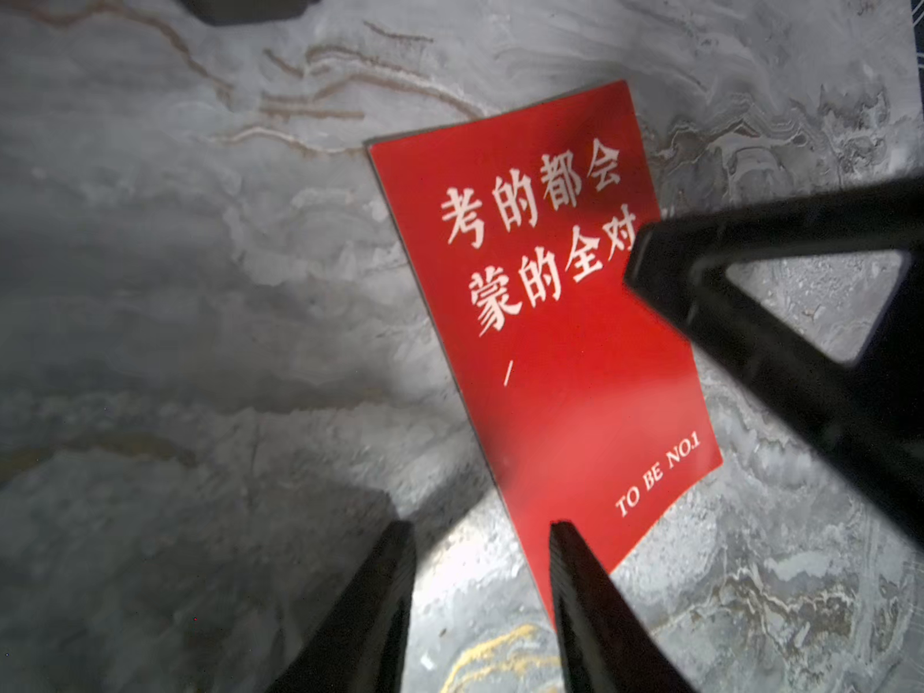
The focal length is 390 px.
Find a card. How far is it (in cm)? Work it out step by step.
Pixel: (563, 336)
Endpoints: (496, 116), (652, 526)
Size in pixels = sqrt((652 - 496)^2 + (526 - 116)^2) = 439 px
Actual size: about 14.3 cm
Depth = focal length * actual size / size in pixels = 390 * 14.3 / 439 = 12.7 cm
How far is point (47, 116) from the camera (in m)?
0.068
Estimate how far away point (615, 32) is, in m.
0.137
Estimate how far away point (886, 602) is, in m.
0.255
